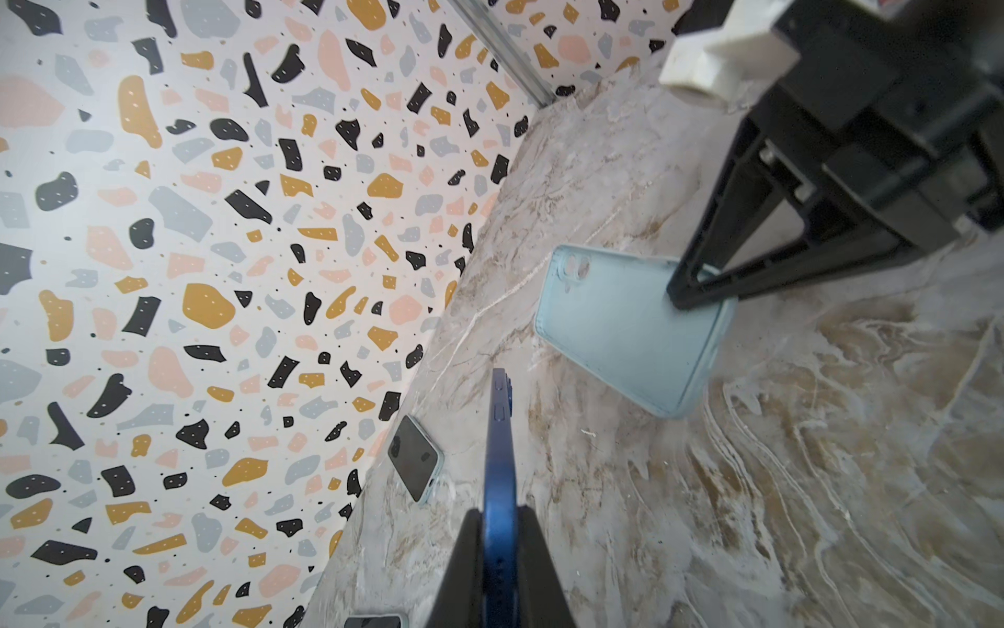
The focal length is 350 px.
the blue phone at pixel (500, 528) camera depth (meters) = 0.077
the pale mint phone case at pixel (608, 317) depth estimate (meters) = 0.226
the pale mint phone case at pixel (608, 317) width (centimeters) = 7.8
